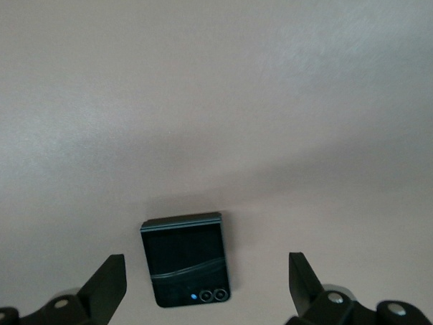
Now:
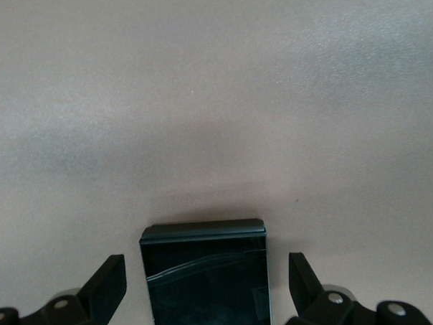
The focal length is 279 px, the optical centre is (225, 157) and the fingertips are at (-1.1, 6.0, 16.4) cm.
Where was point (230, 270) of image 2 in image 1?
[200, 246]
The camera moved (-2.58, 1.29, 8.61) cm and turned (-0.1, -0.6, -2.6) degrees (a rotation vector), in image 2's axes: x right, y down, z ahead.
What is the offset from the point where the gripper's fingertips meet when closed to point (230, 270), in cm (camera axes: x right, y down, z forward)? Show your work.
In image 1: (200, 246)
Lens distortion: small
With the camera's turn undone = (200, 246) rotated by (0.1, 0.6, 2.6) degrees = (199, 244)
Shift in x = 199 − 230 = -31 px
Pixels from centre = 199 − 225 = -26 px
Depth = (focal length × move right − pixels from centre × move ahead) ÷ shift = (279 × (-2.58) − (-26) × 8.61) ÷ (-31) = (-719.82 − (-223.86)) ÷ (-31) = -495.96 ÷ (-31) = 16.0 cm
Right of the camera = (x − centre x) × depth ÷ focal length = (230 − 225) × 16.0 ÷ 279 = 0.3 cm
Down from the camera = (y − centre y) × depth ÷ focal length = (270 − 157) × 16.0 ÷ 279 = 6.5 cm
From the fingertips = (right, down, depth) − fingertips = (0.3, 6.5, 16.0) − (-1.1, 6.0, 16.4) = (1.4, 0.5, -0.4) cm
If I closed now, would that point be between the fingertips? yes
